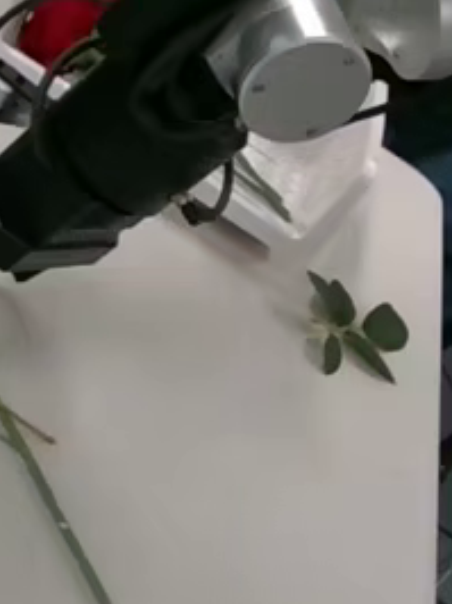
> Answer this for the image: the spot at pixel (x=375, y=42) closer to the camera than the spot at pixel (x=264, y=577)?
yes
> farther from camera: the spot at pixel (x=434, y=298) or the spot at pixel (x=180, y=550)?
the spot at pixel (x=434, y=298)
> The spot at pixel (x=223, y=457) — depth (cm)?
61.7 cm
